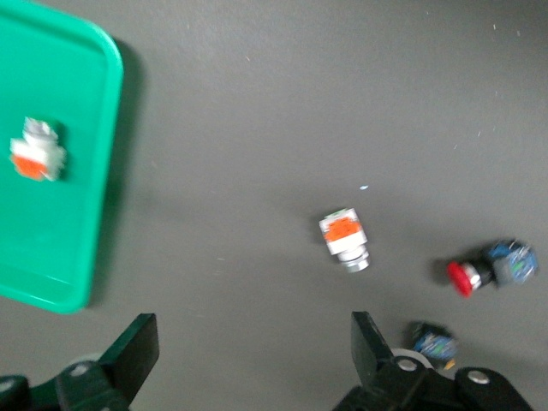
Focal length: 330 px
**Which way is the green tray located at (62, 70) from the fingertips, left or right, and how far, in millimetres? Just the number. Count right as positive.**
-214

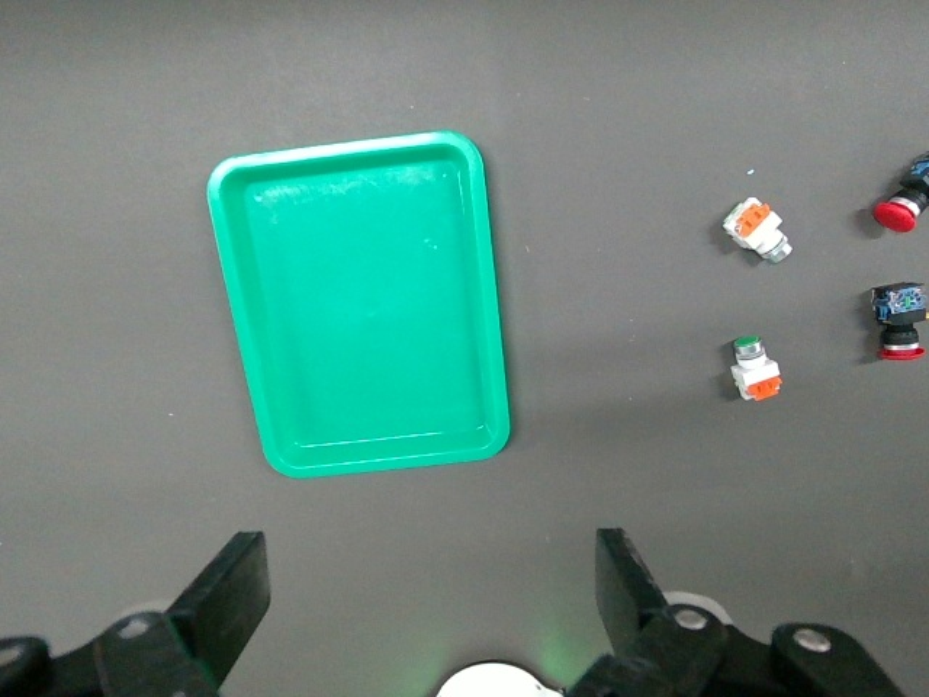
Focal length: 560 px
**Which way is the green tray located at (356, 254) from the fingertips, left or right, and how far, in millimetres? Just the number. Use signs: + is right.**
-104

